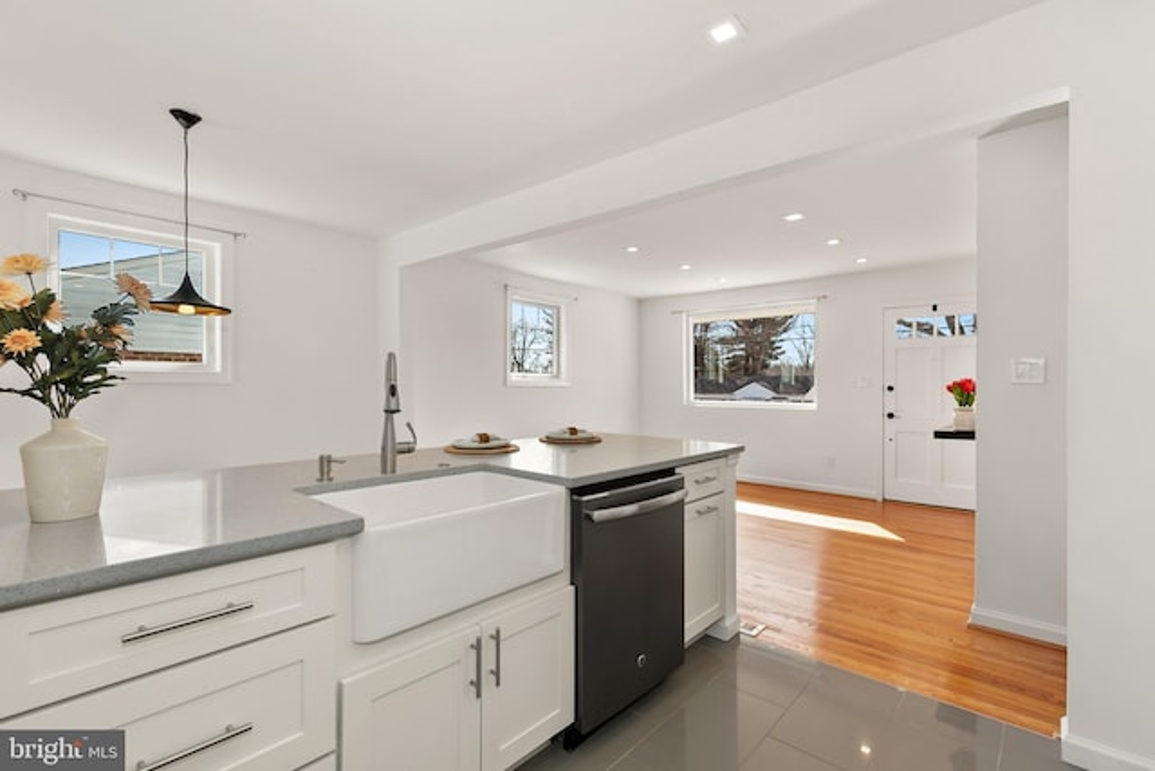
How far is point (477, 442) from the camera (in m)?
2.42
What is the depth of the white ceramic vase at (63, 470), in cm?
122.3
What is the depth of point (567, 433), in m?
2.83
